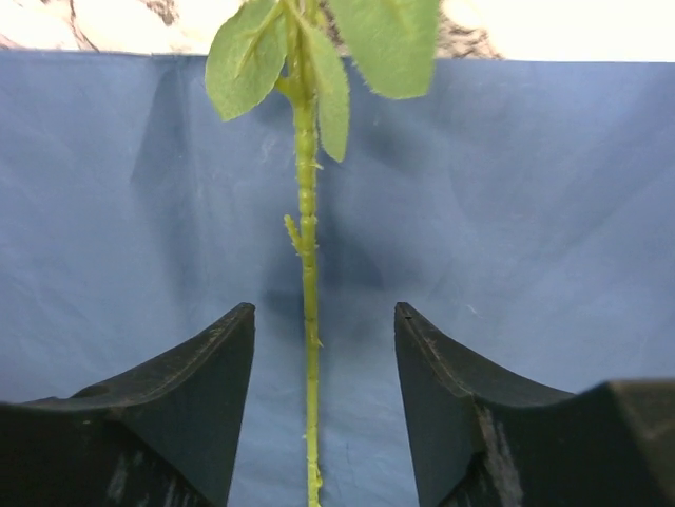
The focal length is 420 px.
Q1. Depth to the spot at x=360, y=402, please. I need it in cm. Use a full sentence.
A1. The distance between the lens and the spot at x=360, y=402 is 18 centimeters.

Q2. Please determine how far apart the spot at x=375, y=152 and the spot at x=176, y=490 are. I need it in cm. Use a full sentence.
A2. The segment joining the spot at x=375, y=152 and the spot at x=176, y=490 has a length of 11 centimeters.

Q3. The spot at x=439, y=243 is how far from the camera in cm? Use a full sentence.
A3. The spot at x=439, y=243 appears at a camera distance of 15 centimeters.

